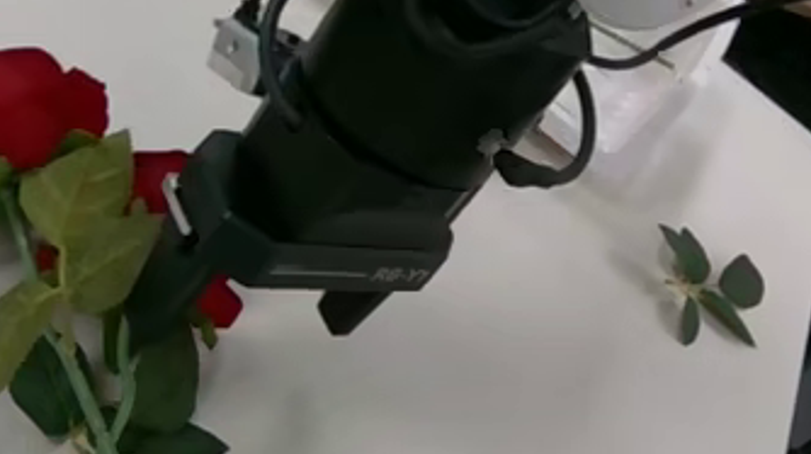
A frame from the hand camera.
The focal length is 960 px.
For a 2 centimetres opening, is the big leaf seen at column 105, row 263 narrow enough? Return a boolean.
False

How far off is the big leaf seen at column 105, row 263 from whoever took this picture? Report lengths in cm. Leave out the unit.
39.3

Give me the longest visible dimension of the green leaf seen at column 66, row 197. Report lengths in cm. Leave out the unit.
4.8

How far is the red flower seen at column 18, row 105 from me, looking through this camera? Report lengths in cm. Leave out the unit.
40.3

Roughly how far is the big leaf seen at column 105, row 263 from the green leaf seen at column 66, row 197 in the actual scene? Report lengths in cm. Leave out the unit.
3.5

